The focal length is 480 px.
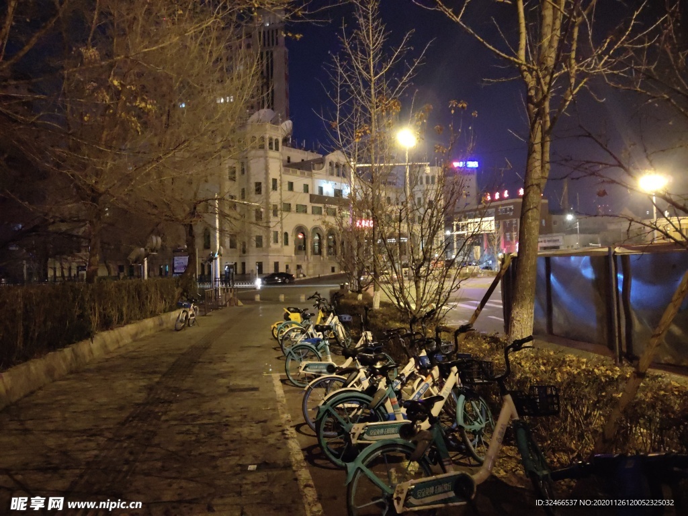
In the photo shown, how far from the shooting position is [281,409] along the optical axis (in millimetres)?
6648

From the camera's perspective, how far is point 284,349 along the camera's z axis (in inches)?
383

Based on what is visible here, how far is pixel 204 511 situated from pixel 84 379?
5636 millimetres

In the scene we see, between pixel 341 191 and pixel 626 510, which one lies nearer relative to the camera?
pixel 626 510

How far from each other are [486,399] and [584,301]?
3.05 metres

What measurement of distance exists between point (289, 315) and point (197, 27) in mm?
6570

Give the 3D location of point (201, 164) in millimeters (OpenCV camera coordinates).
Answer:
(-4222, -2785, 14273)

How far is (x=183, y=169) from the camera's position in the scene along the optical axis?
14.2 m

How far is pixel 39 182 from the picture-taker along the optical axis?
15938mm

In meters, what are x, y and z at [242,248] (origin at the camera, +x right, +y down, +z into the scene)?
(-13.02, -1.16, 61.44)

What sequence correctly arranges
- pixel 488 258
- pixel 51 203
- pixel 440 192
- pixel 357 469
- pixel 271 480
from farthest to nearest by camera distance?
pixel 488 258
pixel 51 203
pixel 440 192
pixel 271 480
pixel 357 469

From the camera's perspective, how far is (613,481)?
2.76 m

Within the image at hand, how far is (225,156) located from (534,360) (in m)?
12.5

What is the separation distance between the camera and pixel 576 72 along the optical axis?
598cm

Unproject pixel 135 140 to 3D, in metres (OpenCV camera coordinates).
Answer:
(-5.62, -3.16, 12.95)

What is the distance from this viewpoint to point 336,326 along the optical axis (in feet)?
32.8

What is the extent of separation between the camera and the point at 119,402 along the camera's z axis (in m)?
6.88

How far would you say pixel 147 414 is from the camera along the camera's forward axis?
20.5 feet

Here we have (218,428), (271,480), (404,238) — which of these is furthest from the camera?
(404,238)

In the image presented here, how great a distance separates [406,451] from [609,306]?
496 cm

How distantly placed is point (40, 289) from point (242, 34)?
705 cm

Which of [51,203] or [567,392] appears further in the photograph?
[51,203]

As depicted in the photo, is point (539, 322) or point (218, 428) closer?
point (218, 428)
